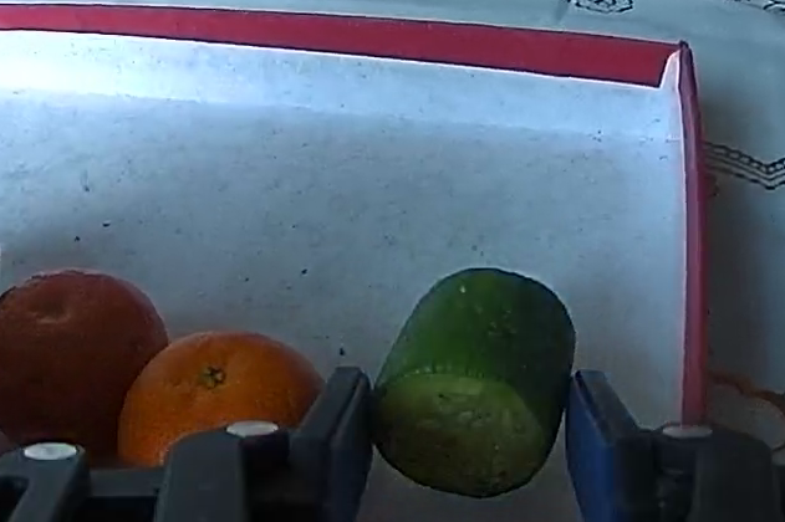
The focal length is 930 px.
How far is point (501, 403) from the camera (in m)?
0.129
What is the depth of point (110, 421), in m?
0.173
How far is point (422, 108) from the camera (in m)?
0.302
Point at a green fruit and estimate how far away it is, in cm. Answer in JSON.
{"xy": [477, 372], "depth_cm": 13.0}
